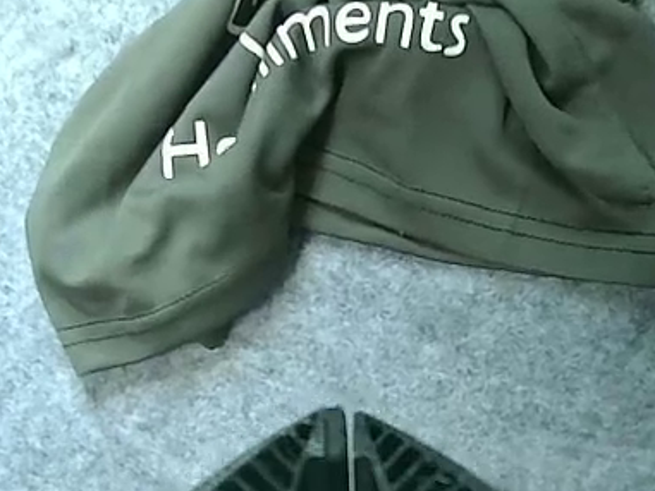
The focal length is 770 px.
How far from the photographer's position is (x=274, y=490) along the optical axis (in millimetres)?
111

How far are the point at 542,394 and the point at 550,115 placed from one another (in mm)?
94

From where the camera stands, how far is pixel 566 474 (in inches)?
10.08

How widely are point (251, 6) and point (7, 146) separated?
11.7cm

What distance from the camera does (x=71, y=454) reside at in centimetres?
29.8

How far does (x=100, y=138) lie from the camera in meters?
0.287

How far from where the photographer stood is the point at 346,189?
277 mm

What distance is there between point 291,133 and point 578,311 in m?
0.116

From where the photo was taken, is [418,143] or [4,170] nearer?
[418,143]

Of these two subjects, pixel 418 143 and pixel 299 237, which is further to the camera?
pixel 299 237

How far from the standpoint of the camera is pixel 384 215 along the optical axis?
0.900ft

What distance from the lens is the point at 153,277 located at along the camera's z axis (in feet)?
0.890

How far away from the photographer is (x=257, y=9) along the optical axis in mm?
286

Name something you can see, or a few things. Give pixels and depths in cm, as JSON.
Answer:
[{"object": "olive shirt", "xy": [411, 114], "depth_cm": 25.9}]

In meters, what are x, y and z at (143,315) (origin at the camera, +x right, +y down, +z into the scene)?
(-0.064, 0.024, 0.275)

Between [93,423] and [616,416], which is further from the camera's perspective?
[93,423]

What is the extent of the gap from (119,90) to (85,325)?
8.5 centimetres

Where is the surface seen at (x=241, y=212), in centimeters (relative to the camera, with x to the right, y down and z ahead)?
(-2.8, -1.1, 26.2)
